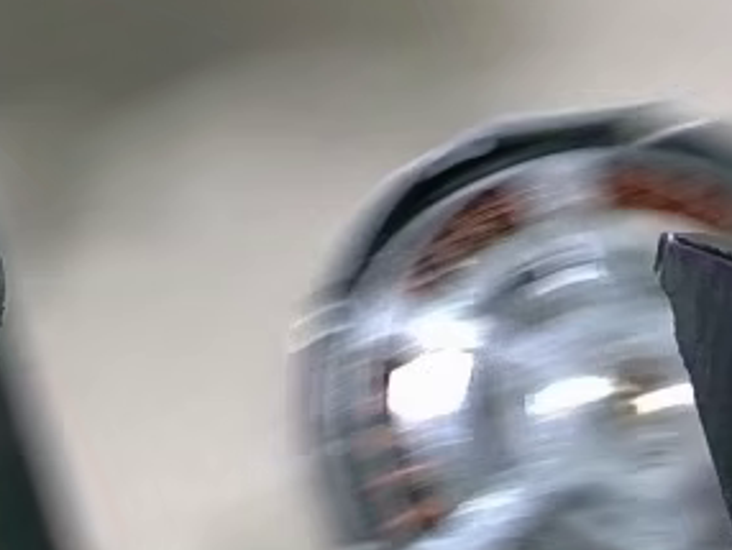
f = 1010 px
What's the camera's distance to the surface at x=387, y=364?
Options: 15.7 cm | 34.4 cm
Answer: 15.7 cm
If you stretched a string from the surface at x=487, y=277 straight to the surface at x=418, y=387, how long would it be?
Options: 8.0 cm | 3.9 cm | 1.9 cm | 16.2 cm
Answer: 1.9 cm
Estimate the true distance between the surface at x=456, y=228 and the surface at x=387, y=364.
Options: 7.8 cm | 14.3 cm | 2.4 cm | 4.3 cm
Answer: 2.4 cm
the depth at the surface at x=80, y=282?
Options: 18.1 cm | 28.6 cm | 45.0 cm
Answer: 18.1 cm
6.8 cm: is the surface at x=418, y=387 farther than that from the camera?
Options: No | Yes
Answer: Yes
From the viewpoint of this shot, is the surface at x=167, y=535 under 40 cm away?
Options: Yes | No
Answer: Yes
